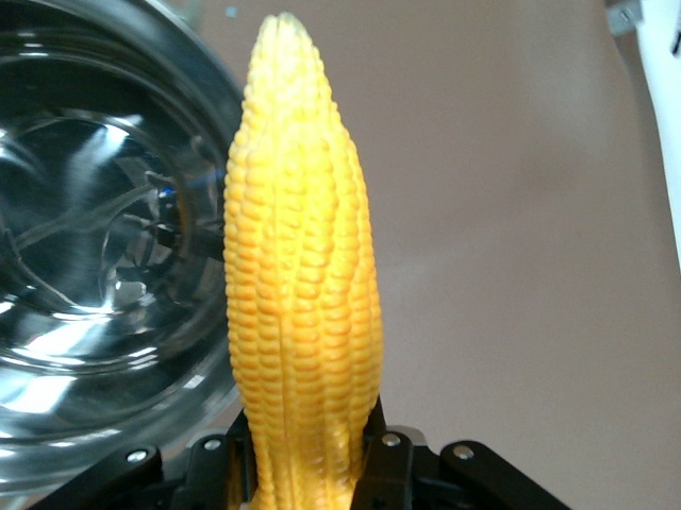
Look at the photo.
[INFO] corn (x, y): (298, 277)
